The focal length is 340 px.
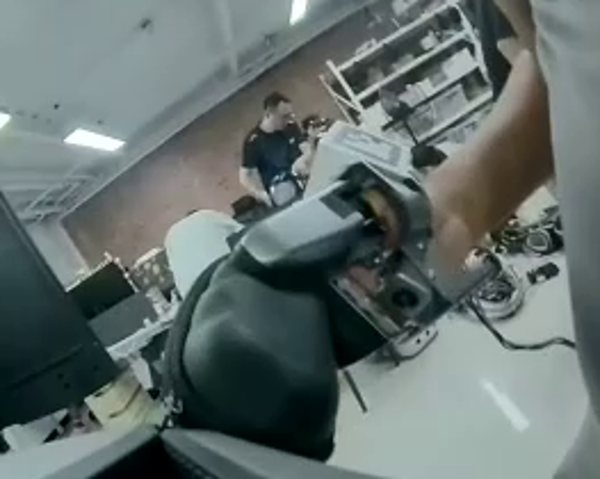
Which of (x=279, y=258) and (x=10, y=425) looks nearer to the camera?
(x=279, y=258)

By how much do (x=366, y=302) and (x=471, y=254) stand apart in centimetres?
8.0

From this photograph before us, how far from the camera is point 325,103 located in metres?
4.641

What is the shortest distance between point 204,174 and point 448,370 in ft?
11.612

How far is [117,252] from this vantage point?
4178 mm

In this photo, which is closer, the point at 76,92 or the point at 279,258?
the point at 279,258

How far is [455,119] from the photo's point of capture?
178.08 inches

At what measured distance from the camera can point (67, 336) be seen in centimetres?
62.5

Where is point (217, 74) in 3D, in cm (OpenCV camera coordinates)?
(-95.6, -221.9, 434.5)

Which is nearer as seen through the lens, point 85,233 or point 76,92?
point 76,92

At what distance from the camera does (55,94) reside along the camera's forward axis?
2.417 m

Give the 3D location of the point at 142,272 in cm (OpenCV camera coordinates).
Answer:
(-110.6, 23.7, 229.5)

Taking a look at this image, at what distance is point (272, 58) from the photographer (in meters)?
4.396

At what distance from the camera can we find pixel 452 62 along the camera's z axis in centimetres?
457.6

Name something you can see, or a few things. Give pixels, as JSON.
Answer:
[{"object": "case", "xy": [261, 354]}]

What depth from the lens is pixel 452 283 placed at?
23.3 cm

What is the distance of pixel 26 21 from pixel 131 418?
309.0 cm

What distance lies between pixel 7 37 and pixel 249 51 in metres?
3.310
